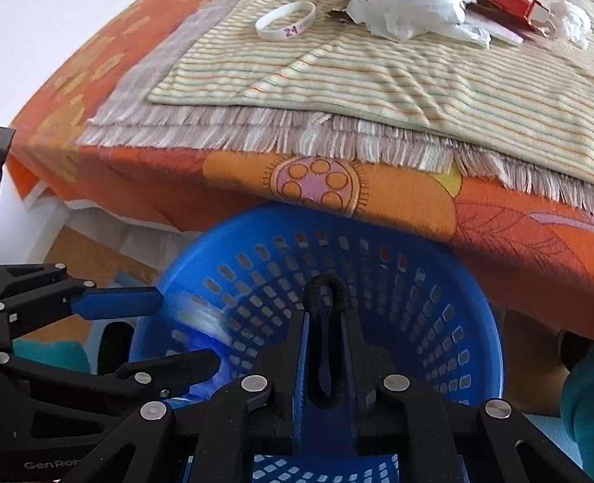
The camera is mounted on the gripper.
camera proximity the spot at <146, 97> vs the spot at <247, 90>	the spot at <247, 90>
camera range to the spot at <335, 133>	0.200 m
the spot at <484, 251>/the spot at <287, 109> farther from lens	the spot at <287, 109>
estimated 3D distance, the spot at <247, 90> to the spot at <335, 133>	0.082 m
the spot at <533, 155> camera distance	0.153 m
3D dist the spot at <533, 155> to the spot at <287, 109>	0.165 m
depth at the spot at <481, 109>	0.179 m
